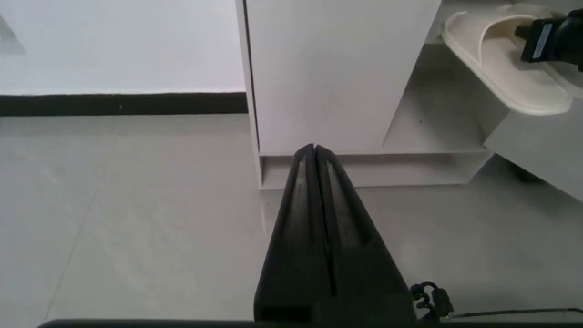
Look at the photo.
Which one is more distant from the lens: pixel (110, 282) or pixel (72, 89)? pixel (72, 89)
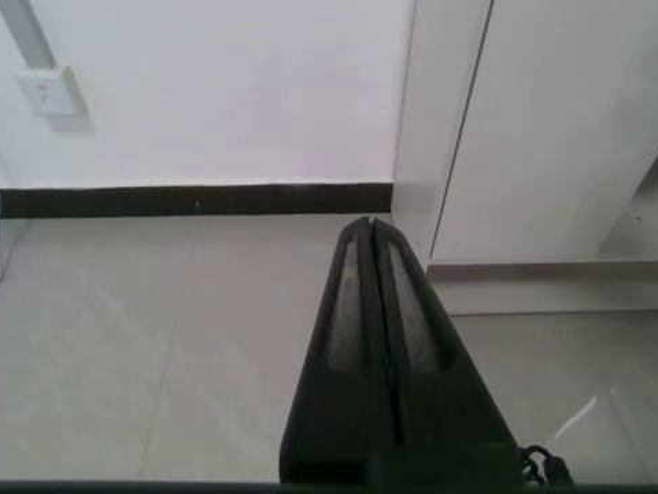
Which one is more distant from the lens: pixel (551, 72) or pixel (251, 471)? pixel (251, 471)
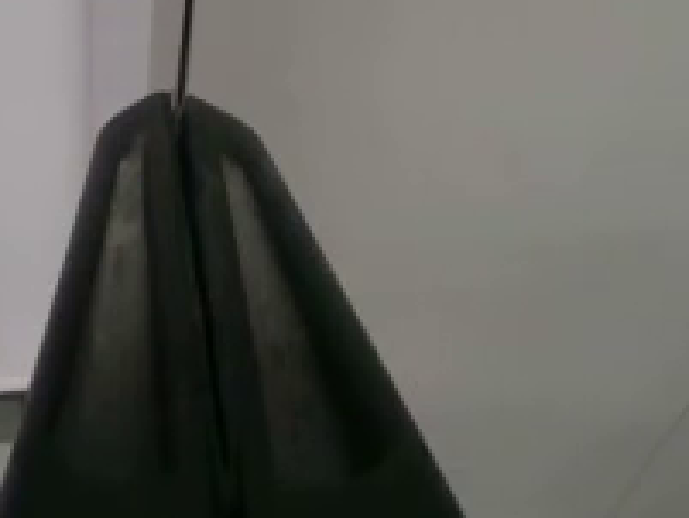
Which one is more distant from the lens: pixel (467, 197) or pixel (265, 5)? pixel (467, 197)
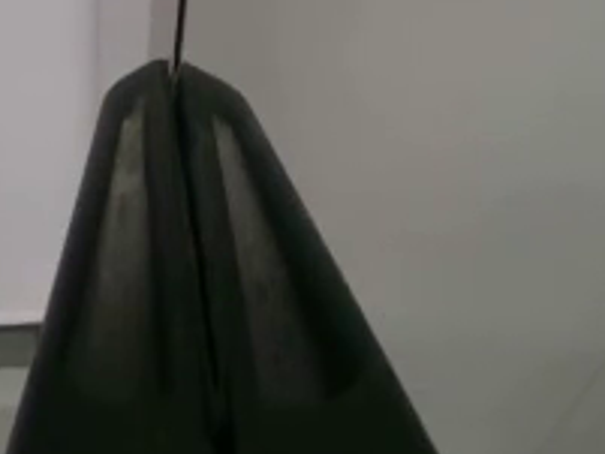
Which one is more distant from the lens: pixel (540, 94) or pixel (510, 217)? pixel (510, 217)
